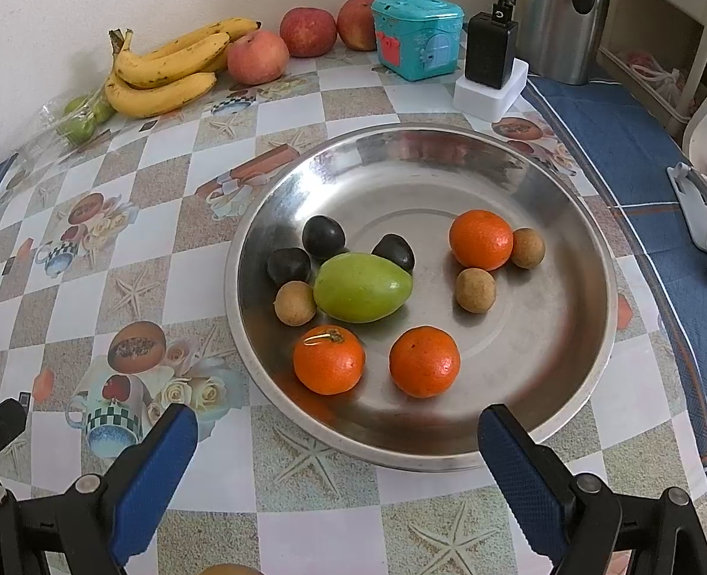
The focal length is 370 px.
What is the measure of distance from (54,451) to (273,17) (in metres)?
0.58

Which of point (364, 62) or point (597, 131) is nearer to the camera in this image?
point (597, 131)

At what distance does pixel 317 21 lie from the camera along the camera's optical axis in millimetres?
364

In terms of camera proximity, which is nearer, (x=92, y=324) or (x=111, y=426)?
(x=111, y=426)

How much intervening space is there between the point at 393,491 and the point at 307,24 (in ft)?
1.57

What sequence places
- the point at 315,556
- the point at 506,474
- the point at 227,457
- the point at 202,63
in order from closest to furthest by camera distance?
the point at 506,474, the point at 315,556, the point at 227,457, the point at 202,63

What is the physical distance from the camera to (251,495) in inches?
6.68

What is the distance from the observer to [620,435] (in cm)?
16.3

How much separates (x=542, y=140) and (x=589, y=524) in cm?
33.2

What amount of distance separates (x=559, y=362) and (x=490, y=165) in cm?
15.0

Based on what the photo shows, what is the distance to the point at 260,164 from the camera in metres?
0.30

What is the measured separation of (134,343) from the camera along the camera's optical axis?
22.3 centimetres

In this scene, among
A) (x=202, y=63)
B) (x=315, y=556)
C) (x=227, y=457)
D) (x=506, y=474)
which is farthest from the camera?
(x=202, y=63)

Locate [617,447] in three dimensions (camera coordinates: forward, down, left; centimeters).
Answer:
(16.0, 9.2, -16.0)

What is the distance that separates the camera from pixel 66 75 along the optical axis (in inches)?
15.29

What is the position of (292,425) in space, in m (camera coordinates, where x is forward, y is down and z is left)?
(0.190, 0.076, 0.033)

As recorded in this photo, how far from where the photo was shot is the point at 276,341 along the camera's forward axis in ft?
0.66

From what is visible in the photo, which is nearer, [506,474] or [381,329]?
[506,474]

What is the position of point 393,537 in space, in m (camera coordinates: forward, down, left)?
(0.154, 0.127, -0.022)

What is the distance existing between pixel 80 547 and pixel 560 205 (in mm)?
285

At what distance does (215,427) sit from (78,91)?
0.60 meters

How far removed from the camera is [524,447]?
0.08 m

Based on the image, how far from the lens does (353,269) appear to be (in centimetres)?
19.5
